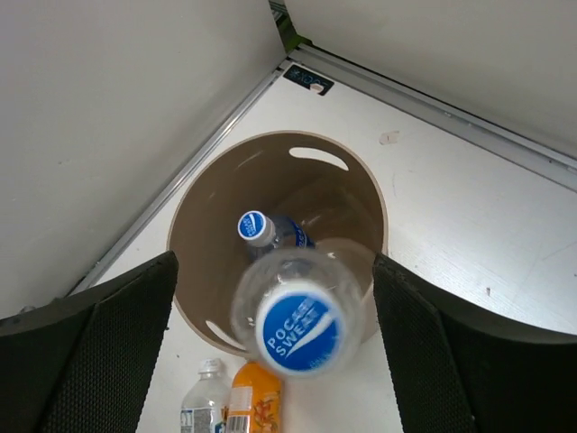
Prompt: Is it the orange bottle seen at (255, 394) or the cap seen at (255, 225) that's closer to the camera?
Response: The cap, by the look of it.

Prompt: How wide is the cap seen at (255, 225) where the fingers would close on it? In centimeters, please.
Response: Probably around 3.6 centimeters.

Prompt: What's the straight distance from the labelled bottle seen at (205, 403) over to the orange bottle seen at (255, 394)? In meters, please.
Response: Estimated: 0.070 meters.

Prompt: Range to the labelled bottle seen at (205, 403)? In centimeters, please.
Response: It's about 43.6 centimeters away.

